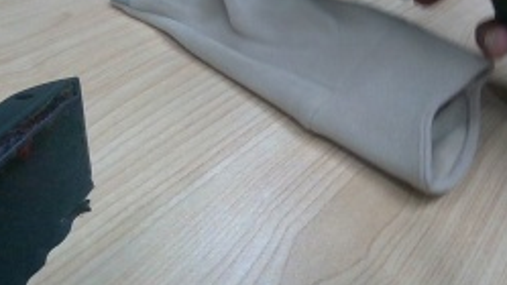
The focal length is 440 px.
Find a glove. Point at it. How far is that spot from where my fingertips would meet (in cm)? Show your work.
Where the fingertips would meet: pixel (300, 111), depth ≈ 11.4 cm
Glove: pixel (375, 84), depth ≈ 19.6 cm
Ahead = object depth − fingertip depth = 19.6 − 11.4 = 8.2 cm
Right of the fingertips ≈ 4.0 cm
Down from the fingertips ≈ -0.6 cm
Distance = √(ahead² + right² + down²) = √(8.2² + 4.0² + (-0.6)²) = 9.1 cm
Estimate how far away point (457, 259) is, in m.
0.150
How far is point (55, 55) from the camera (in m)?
0.246
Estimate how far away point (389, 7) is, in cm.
31.8
